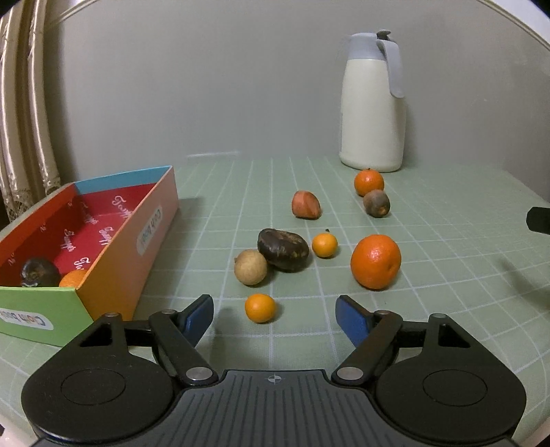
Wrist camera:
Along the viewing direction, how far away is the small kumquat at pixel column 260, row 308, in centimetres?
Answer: ~15.5 cm
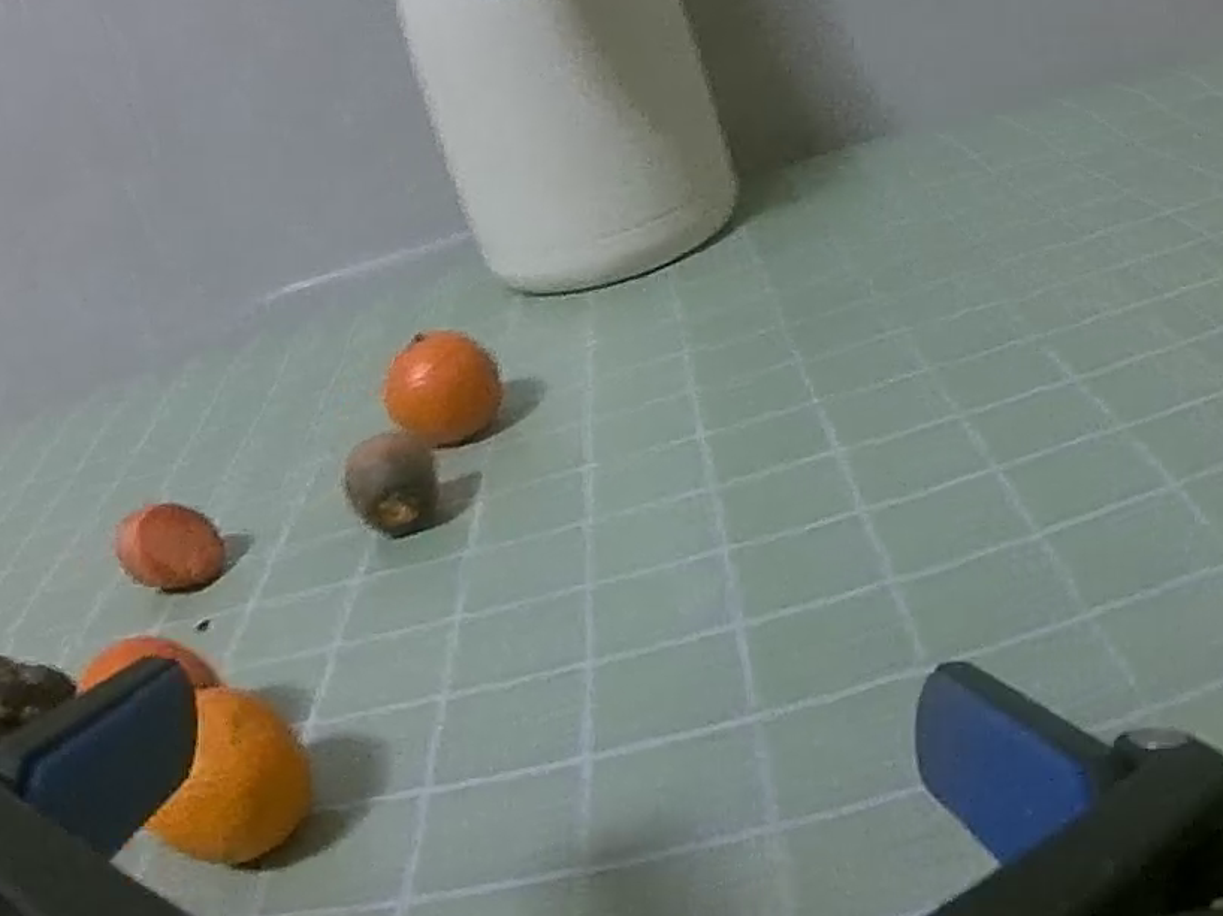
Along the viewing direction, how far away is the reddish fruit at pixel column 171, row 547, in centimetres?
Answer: ~35.4 cm
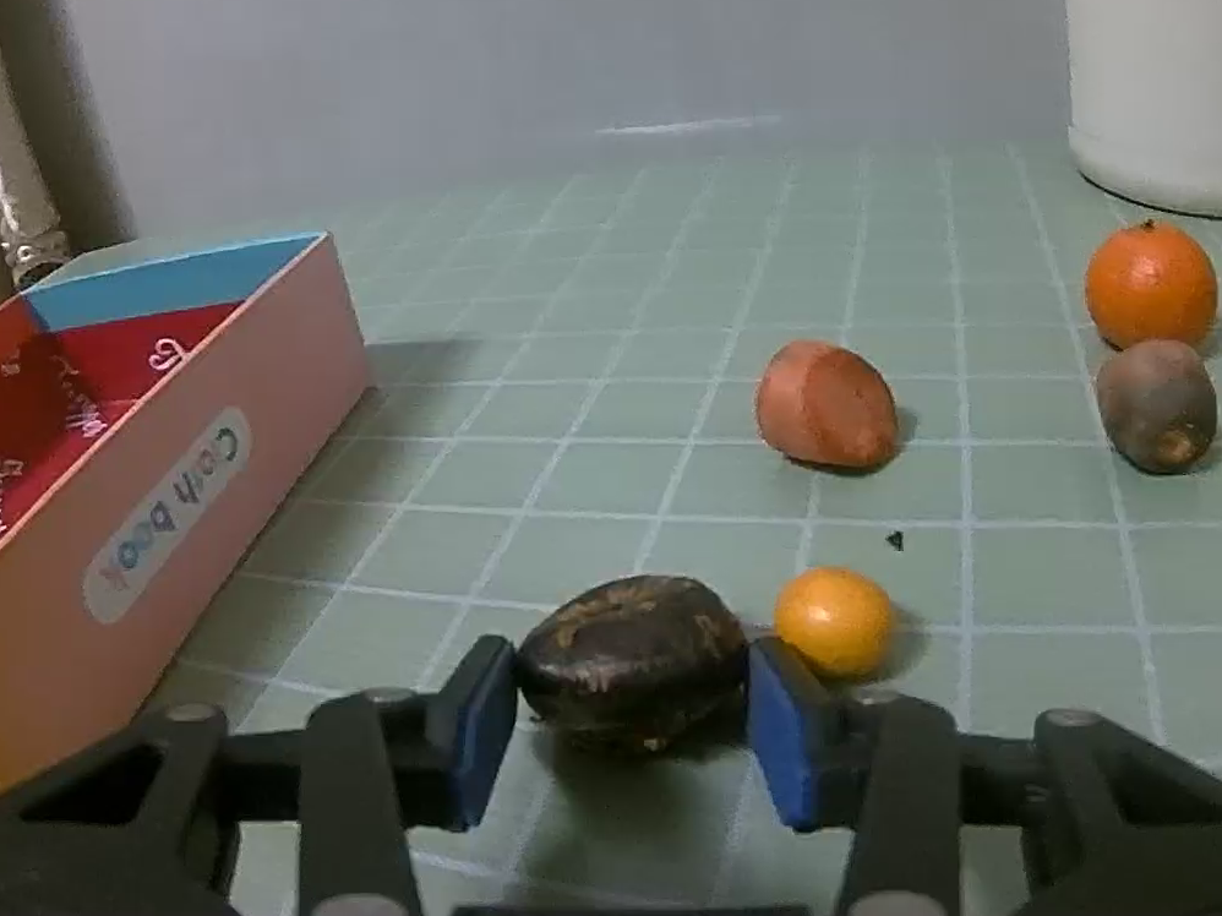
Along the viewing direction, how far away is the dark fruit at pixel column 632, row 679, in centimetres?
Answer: ~12.8 cm
